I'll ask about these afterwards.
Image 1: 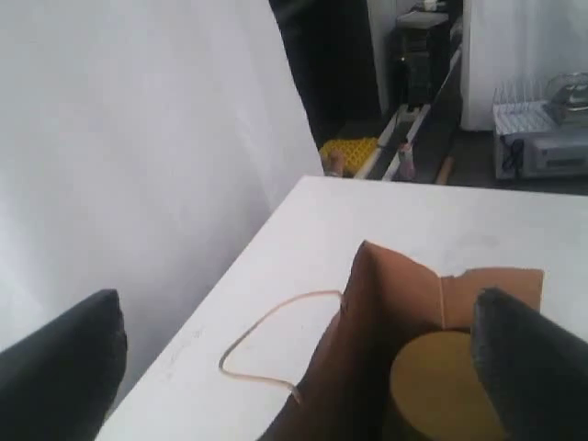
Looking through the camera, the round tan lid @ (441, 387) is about 31 cm away.
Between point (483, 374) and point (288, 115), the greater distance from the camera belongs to point (288, 115).
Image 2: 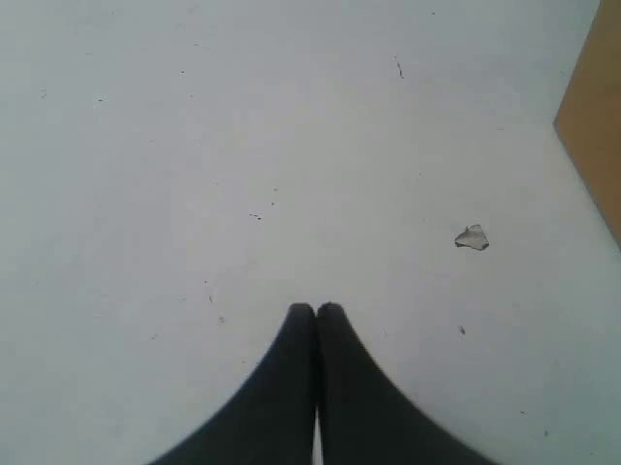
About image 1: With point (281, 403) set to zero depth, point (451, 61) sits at 213 cm.
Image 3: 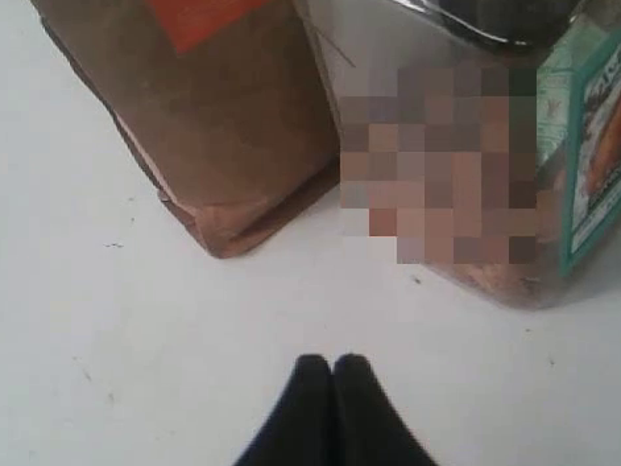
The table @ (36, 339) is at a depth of 29 cm.
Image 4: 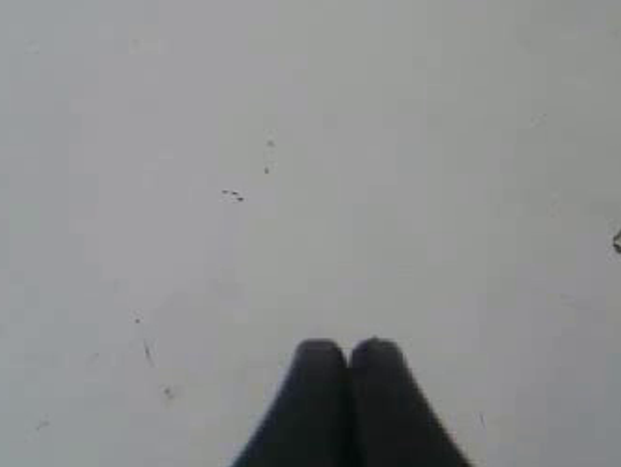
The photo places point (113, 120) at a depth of 36 cm.
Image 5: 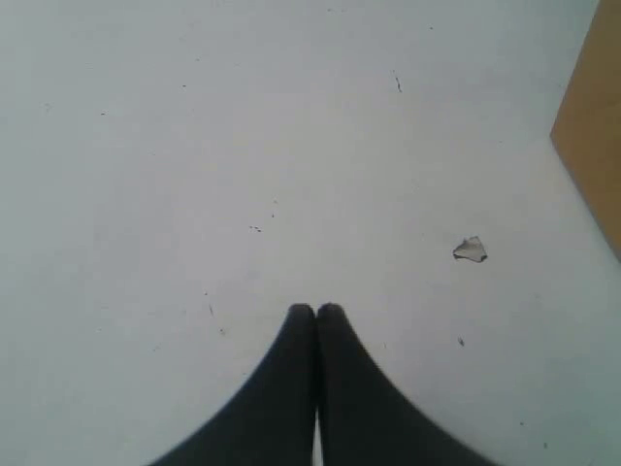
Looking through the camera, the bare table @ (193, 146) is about 40 cm away.
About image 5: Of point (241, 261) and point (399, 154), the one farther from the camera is point (399, 154).
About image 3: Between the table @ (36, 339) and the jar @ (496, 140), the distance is 22 cm.
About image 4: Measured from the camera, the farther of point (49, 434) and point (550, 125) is point (550, 125).
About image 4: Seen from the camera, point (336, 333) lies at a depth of 29 cm.
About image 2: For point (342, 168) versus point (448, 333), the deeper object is point (342, 168).
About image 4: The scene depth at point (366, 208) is 32 cm.
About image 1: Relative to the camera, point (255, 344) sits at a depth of 64 cm.
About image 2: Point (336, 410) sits 7 cm from the camera.
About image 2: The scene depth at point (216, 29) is 55 cm.
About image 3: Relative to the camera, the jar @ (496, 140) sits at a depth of 18 cm.
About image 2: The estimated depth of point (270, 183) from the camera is 35 cm.
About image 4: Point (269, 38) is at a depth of 40 cm.
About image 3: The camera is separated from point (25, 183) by 36 cm.
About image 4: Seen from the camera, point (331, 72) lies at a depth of 38 cm.
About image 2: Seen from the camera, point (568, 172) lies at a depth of 35 cm.
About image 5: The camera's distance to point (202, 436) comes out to 7 cm.
